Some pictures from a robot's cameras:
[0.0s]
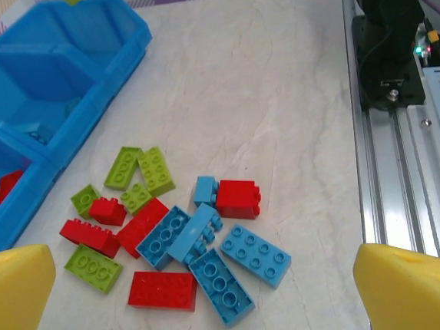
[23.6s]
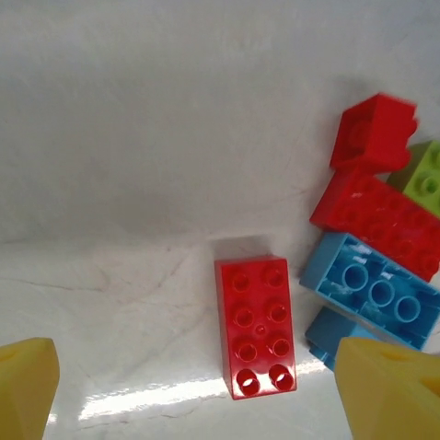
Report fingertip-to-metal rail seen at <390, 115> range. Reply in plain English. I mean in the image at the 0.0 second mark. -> The gap is 37.3 cm.
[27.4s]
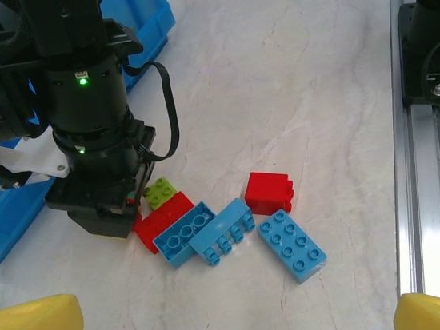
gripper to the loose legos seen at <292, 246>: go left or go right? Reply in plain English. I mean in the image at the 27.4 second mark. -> right
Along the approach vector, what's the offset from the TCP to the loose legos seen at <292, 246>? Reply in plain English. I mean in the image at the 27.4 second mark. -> 16.2 cm ahead.
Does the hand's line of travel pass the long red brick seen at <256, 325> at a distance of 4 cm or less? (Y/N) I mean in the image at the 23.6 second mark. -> N
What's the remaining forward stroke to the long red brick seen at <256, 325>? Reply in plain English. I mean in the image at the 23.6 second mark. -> Around 6.1 cm forward.
